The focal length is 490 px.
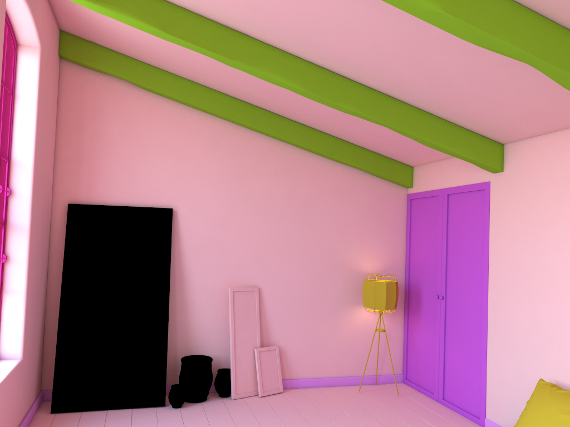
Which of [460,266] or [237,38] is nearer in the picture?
[237,38]

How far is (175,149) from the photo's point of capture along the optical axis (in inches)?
234

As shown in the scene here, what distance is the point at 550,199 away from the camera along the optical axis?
4437 mm

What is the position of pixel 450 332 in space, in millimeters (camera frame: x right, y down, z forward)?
(1937, 1330, 5774)

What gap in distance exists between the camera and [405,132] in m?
4.75

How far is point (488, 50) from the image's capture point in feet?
11.4

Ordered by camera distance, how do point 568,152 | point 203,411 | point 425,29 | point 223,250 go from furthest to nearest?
point 223,250, point 203,411, point 568,152, point 425,29

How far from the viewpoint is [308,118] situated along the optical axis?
6007 mm

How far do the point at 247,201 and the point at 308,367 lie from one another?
2.27 metres

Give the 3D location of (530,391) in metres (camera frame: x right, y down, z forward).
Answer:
(2.26, 1.59, 4.56)

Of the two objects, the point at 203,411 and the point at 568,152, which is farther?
the point at 203,411

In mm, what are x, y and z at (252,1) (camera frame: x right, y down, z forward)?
(-247, -1656, 3748)

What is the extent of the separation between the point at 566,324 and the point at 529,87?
6.64 ft

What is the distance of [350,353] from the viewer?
6506mm

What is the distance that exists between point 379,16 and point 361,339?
14.2ft

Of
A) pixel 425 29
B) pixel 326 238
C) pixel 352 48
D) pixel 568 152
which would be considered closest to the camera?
pixel 425 29

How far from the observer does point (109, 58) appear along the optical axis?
5639 millimetres

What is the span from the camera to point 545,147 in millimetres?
4527

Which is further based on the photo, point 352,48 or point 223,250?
point 223,250

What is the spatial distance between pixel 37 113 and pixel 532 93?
14.1 feet

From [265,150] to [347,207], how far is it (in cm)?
132

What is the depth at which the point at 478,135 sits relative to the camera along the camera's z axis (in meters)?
4.96

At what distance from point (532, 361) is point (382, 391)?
222 centimetres
